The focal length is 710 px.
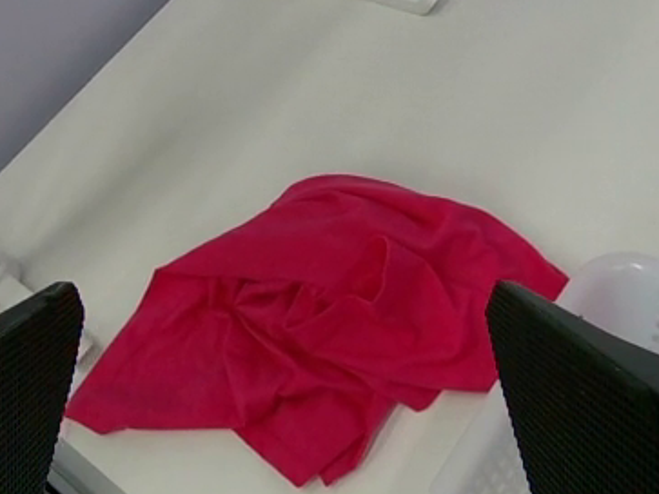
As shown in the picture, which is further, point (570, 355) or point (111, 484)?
point (111, 484)

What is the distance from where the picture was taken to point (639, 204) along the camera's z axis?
0.604m

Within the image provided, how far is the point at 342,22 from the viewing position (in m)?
0.846

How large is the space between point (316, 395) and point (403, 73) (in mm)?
380

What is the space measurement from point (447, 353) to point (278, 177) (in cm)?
27.9

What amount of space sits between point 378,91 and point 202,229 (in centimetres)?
24.0

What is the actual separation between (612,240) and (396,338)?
199 millimetres

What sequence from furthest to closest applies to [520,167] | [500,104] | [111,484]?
[500,104] > [520,167] > [111,484]

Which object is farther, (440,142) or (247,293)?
(440,142)

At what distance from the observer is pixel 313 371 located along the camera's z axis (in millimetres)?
556

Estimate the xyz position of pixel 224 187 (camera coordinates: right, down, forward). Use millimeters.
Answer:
(-112, -63, 746)

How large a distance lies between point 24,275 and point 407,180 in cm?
42.1

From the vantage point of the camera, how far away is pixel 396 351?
55.2cm

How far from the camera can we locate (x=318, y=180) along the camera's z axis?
2.142ft

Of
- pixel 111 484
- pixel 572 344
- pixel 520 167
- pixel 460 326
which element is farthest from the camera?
pixel 520 167

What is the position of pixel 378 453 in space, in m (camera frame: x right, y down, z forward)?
(0.036, 0.155, 0.548)

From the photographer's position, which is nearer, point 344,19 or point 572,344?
point 572,344

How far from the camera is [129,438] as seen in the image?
0.610m

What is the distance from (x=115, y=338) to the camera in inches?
26.11

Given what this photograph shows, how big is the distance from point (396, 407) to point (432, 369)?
45 mm

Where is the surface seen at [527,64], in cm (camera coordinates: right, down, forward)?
(20.1, -18.7, 72.6)

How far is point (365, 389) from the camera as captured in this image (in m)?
0.549

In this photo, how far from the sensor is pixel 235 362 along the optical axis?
0.592 m
